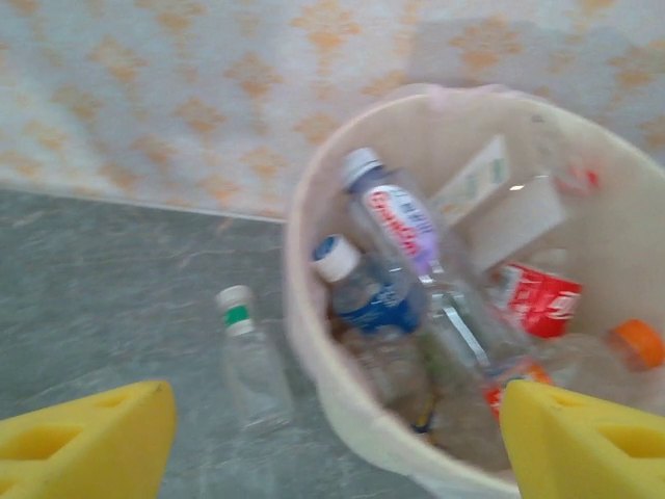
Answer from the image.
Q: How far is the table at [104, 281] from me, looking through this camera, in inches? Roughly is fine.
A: I'd say 21 inches.
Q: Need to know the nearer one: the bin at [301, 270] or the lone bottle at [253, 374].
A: The bin is closer to the camera.
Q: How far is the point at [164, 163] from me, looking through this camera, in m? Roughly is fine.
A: The depth is 0.54 metres.
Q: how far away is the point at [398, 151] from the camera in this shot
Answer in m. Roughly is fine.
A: I'd say 0.32 metres.
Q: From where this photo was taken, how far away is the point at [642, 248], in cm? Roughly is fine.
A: Its depth is about 28 centimetres.
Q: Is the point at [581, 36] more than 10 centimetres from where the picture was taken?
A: yep
